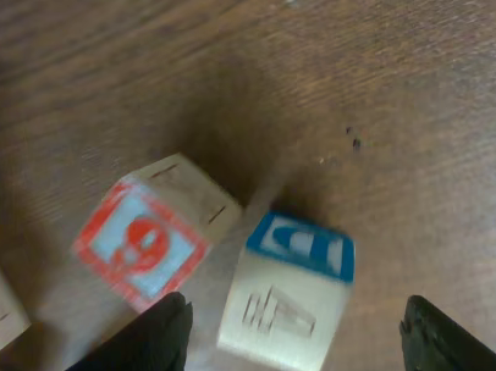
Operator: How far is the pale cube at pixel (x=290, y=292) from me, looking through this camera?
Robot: 10.2 cm
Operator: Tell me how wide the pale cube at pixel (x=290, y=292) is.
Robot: 2.9 cm
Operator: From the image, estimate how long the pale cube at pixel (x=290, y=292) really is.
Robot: 4.1 cm
